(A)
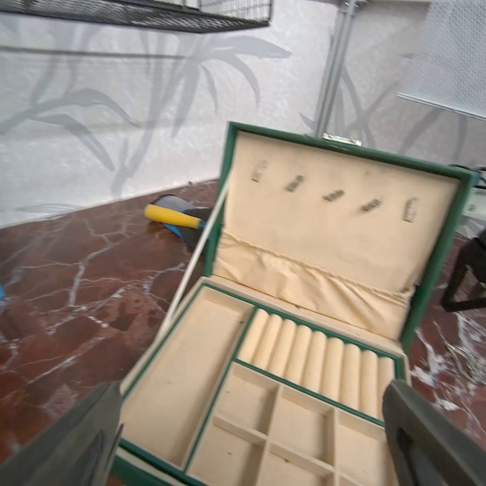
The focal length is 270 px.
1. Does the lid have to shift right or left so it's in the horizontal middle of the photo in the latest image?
Left
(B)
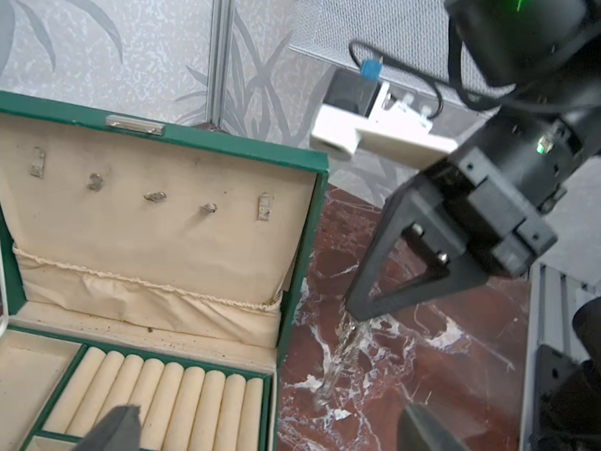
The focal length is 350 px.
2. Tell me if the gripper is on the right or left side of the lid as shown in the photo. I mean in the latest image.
Right
